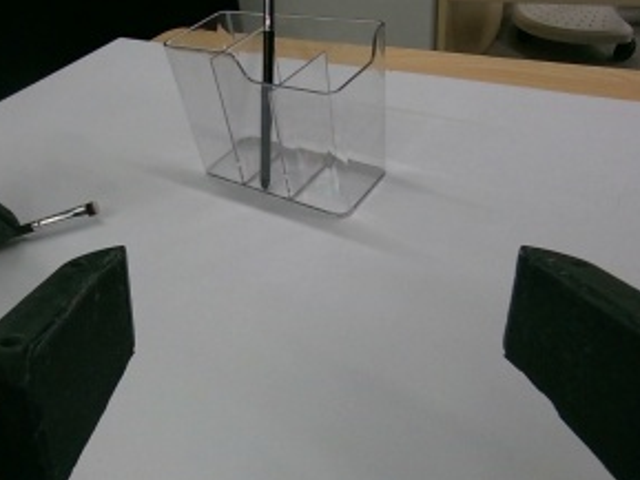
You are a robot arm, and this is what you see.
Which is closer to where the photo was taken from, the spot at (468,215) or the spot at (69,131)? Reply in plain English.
The closer one is the spot at (468,215).
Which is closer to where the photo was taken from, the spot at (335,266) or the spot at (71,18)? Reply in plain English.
The closer one is the spot at (335,266).
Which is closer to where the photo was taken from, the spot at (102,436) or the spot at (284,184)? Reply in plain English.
The closer one is the spot at (102,436).
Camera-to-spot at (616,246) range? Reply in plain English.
Roughly 26.7 cm.
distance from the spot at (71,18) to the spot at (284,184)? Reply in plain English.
It's about 138.0 cm.
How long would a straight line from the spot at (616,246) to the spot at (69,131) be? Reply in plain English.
~45.0 cm
